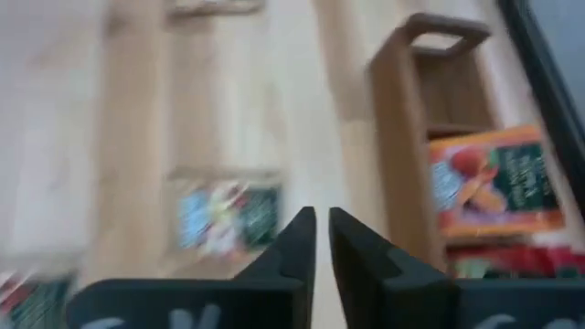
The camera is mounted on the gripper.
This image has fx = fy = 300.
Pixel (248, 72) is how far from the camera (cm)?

It's roughly 23.9 cm from the lens.

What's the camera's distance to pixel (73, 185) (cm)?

I'd say 18.6 cm.

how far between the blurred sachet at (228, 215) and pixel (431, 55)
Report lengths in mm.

They're about 209 mm apart.

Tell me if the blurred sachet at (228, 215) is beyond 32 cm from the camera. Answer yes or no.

no

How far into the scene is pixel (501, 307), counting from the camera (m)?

That's 0.036 m.

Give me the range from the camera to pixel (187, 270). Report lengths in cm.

Pixel (187, 270) sits about 18.4 cm away.

